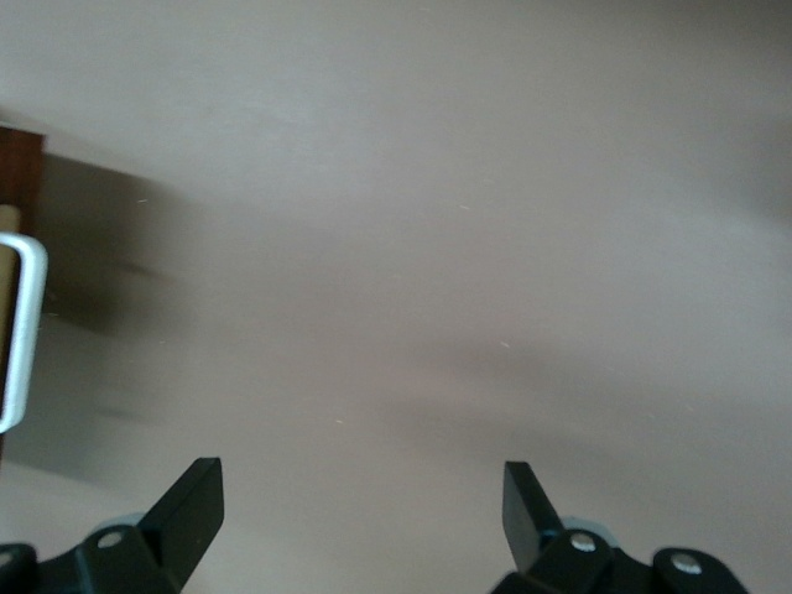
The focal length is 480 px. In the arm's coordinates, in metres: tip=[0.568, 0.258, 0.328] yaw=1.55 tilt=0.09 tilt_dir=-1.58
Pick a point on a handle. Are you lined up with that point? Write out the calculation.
Handle: at (31, 253)
Where the gripper would land: (414, 318)
Gap right in the image ≈ -0.288 m
Gap up in the image ≈ 0.074 m
Image right, in the arm's axes = (cos(yaw), sin(yaw)) = (cos(1.55), sin(1.55)) = (0.021, 1.000)
Image up, in the arm's axes = (-sin(yaw), cos(yaw)) = (-1.000, 0.021)
Move = gap right × image right + gap up × image up = -0.288 × (0.021, 1.000) + 0.074 × (-1.000, 0.021) = (-0.080, -0.286) m
Goal = tip + move = (0.568, 0.258) + (-0.080, -0.286) = (0.488, -0.028) m
Distance to move = √((-0.080)² + (-0.286)²) = 0.297 m
Lined up (within 0.02 m)? 0.297 ≥ 0.02, so no
